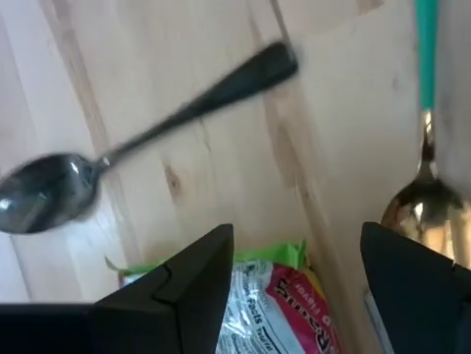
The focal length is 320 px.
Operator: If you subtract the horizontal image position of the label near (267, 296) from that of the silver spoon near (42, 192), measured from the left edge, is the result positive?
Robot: no
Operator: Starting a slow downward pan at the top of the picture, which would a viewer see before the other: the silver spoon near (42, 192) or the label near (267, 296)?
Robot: the silver spoon
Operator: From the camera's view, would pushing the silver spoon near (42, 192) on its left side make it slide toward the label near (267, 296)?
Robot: yes
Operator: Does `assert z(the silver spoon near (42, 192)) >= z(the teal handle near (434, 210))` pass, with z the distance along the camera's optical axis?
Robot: yes
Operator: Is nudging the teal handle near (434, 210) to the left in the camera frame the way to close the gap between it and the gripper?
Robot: yes
